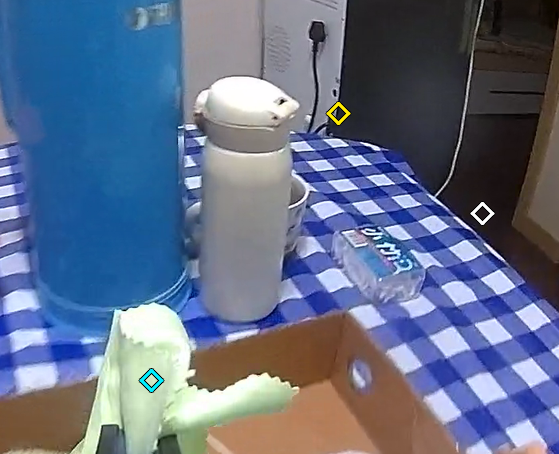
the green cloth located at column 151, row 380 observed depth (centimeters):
13
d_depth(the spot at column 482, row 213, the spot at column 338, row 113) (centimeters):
139
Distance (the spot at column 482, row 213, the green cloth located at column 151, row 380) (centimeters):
240
